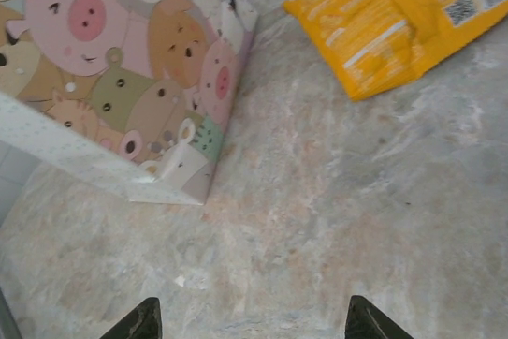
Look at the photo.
Looking through the wrist camera, do I go up or down to face the yellow packet at pixel (384, 19) head-on?
up
How much reach is still needed along the approach axis to get level with the yellow packet at pixel (384, 19), in cm? No need to be exact.
20 centimeters
Which direction and how far sideways to align the fingertips with the yellow packet at pixel (384, 19), in cm? No need to be exact.
right 9 centimeters
